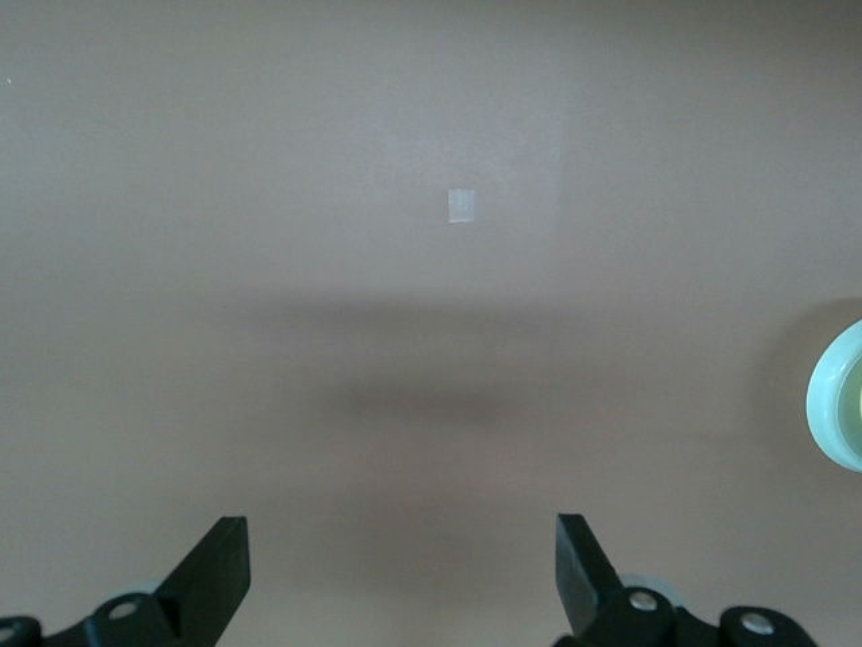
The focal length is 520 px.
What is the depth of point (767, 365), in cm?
52.7
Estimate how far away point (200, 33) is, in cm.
46.6
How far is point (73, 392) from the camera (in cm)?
53.0
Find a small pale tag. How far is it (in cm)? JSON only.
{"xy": [462, 205], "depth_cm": 49.6}
